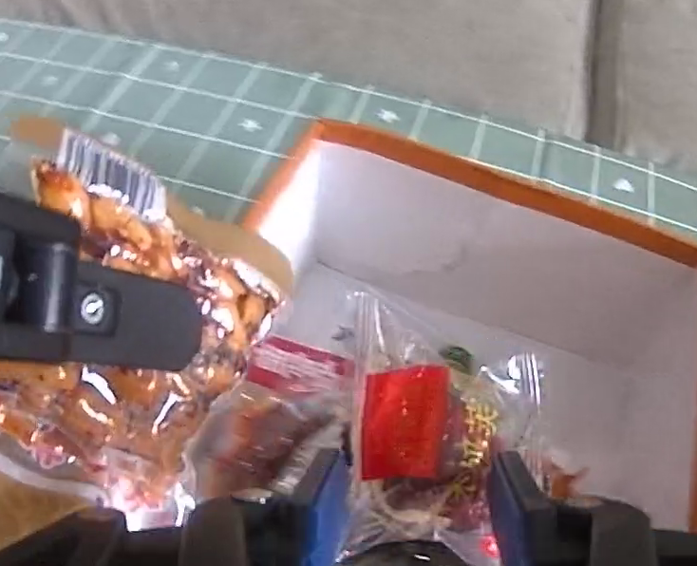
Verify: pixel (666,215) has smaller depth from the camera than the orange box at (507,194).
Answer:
no
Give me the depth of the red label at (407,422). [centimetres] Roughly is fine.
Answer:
The z-distance from the camera to the red label at (407,422) is 14 cm.
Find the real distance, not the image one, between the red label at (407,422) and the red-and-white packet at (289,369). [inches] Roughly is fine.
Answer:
Between the red label at (407,422) and the red-and-white packet at (289,369), the distance is 9 in.
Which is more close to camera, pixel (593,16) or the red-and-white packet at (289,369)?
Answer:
Between pixel (593,16) and the red-and-white packet at (289,369), the one that comes first in depth is the red-and-white packet at (289,369).
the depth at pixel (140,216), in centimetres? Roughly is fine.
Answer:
Pixel (140,216) appears at a camera distance of 15 cm.
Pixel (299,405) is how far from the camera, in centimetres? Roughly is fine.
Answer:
The range from the camera to pixel (299,405) is 35 cm.
